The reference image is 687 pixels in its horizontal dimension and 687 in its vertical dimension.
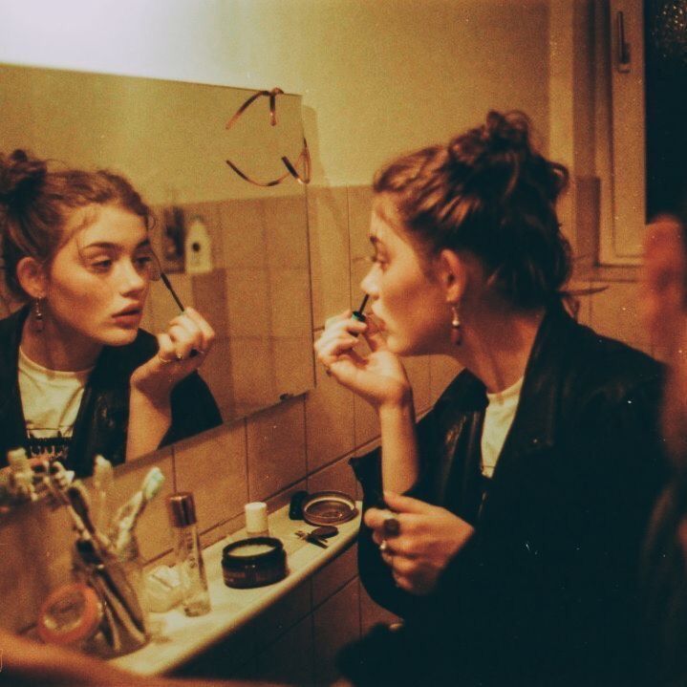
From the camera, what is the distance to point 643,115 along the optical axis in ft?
6.35

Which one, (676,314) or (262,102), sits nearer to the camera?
(676,314)

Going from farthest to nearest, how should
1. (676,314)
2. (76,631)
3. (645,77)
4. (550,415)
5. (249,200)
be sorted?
(645,77) > (249,200) > (550,415) > (76,631) > (676,314)

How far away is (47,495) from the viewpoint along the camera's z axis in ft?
2.86

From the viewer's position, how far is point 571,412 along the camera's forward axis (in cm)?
103

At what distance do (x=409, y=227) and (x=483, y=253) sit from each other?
4.5 inches

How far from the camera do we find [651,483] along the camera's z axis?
3.31 ft

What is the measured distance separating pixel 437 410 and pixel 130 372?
512mm

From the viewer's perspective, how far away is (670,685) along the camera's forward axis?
21.5 inches

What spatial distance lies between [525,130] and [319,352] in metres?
0.46

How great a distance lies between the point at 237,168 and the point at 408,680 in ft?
2.70

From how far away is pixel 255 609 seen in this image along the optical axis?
3.19 feet

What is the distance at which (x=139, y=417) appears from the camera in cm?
103

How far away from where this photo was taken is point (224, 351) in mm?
1176

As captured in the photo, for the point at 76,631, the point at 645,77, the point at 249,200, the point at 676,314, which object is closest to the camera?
the point at 676,314

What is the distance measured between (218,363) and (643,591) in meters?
0.67

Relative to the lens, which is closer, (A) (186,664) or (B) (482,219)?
(A) (186,664)

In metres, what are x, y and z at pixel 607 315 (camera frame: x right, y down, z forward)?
(0.70, -0.07, 2.02)

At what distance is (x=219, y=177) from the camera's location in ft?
3.75

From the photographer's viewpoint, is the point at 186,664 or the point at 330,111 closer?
the point at 186,664

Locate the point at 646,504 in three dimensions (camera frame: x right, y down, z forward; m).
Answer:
(0.41, 0.22, 1.02)

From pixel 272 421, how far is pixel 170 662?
49cm

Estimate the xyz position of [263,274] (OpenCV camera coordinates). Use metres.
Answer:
(-0.13, -0.11, 1.26)
